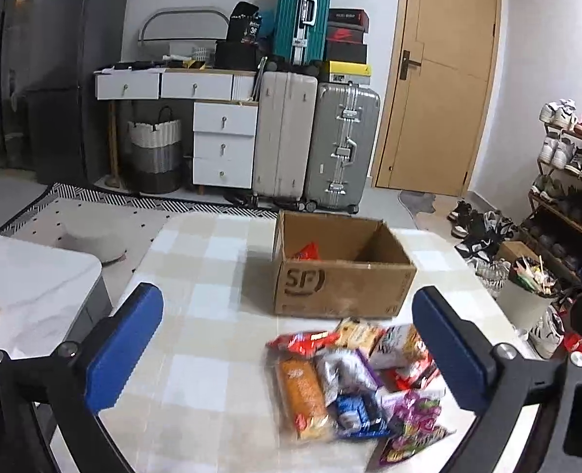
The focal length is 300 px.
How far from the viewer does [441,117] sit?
2.56 meters

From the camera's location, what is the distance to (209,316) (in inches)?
20.85

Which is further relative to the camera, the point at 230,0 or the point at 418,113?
the point at 418,113

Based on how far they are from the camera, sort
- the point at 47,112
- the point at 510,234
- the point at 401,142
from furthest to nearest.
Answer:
the point at 401,142 > the point at 510,234 > the point at 47,112

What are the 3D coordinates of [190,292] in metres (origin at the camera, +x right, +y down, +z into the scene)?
(-0.201, 0.115, 0.576)

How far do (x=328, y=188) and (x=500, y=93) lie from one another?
8.216ft

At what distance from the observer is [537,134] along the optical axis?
207.6 cm

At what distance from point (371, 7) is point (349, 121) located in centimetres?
110.4

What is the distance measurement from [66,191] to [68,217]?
433mm

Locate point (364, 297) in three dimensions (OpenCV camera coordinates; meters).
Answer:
(0.140, 0.118, 0.558)

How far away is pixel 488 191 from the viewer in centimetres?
294.6

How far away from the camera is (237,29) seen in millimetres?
1814

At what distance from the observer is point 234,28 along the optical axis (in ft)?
5.95

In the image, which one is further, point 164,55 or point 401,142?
point 401,142

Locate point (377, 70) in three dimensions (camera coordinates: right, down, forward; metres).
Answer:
(0.740, -1.377, 2.163)

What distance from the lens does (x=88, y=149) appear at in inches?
72.84

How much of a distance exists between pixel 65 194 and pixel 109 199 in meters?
0.46

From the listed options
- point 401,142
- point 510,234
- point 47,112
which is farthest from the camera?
point 401,142

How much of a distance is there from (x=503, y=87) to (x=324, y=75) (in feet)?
7.59

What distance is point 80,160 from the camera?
1.85 meters

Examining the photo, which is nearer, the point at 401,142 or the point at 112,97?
the point at 112,97

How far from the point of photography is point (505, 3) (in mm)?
1916

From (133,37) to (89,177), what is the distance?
4.116ft
